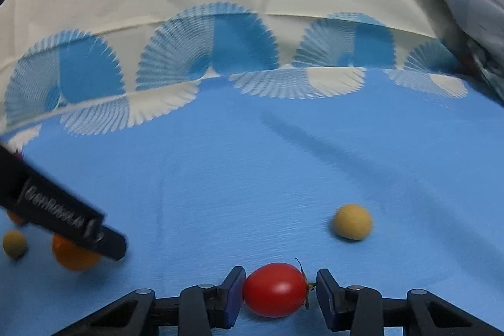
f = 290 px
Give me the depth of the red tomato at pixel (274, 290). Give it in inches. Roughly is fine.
5 in
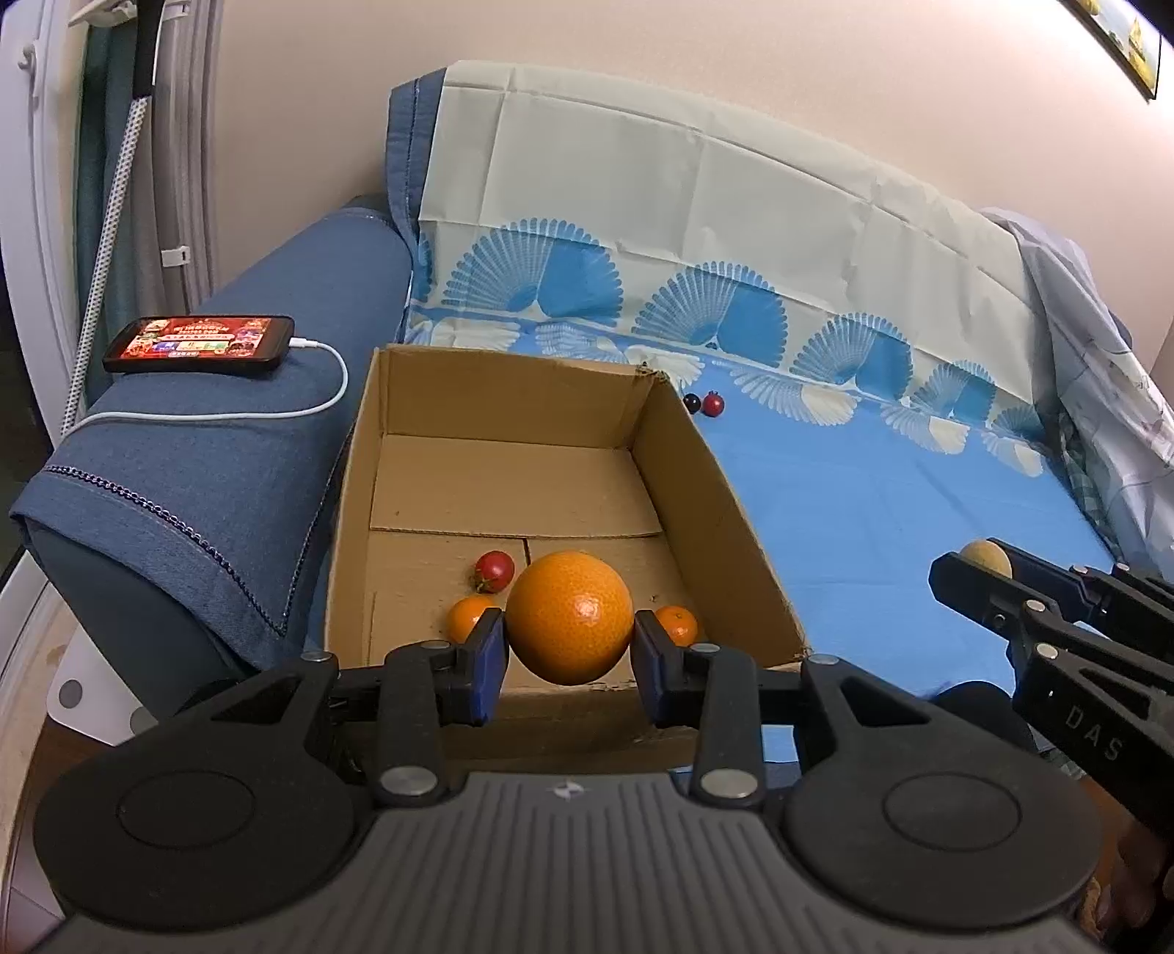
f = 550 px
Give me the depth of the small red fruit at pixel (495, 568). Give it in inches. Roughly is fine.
16 in
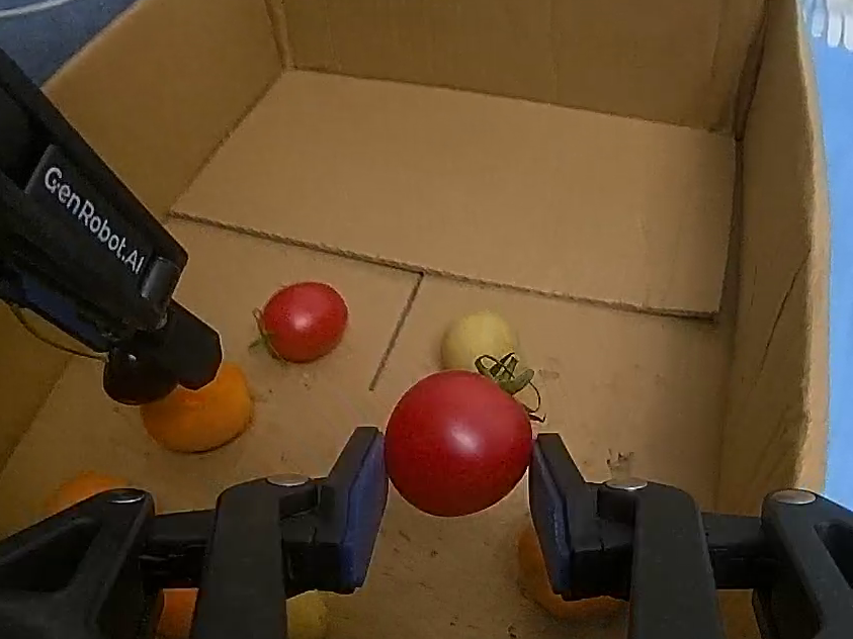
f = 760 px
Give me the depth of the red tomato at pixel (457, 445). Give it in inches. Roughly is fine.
5 in
